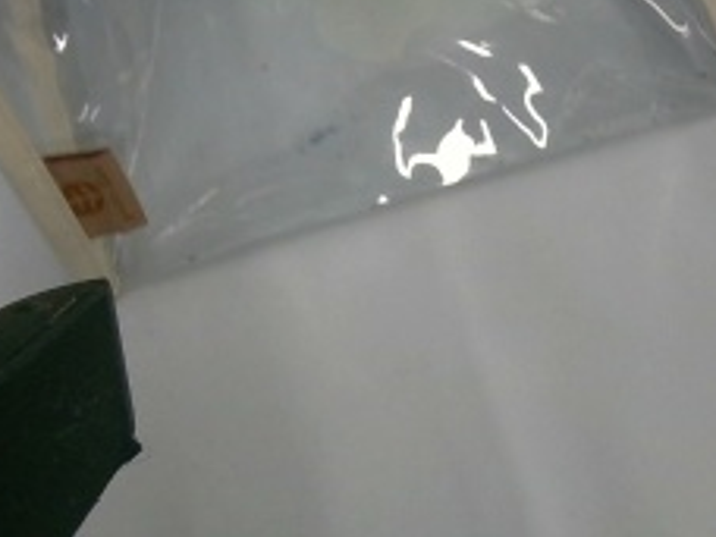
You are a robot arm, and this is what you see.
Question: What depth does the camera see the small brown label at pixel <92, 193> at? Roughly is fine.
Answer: About 8 inches.

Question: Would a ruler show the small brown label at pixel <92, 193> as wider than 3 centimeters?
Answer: No.

